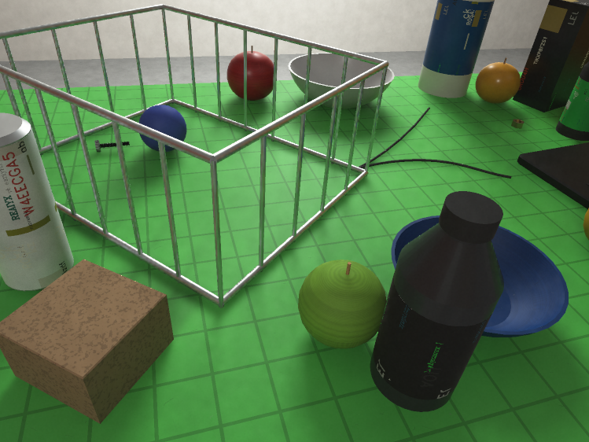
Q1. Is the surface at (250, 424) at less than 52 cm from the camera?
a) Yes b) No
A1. a)

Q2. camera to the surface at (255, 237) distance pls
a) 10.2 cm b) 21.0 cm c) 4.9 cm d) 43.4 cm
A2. d)

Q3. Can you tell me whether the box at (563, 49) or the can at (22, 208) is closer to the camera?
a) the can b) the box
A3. a)

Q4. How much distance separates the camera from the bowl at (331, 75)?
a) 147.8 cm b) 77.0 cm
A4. b)

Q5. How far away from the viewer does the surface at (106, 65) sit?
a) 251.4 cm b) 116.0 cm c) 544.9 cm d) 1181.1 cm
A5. a)

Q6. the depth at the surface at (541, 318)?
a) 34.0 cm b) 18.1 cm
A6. a)

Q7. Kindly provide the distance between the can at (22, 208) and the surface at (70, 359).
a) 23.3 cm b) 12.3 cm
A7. b)

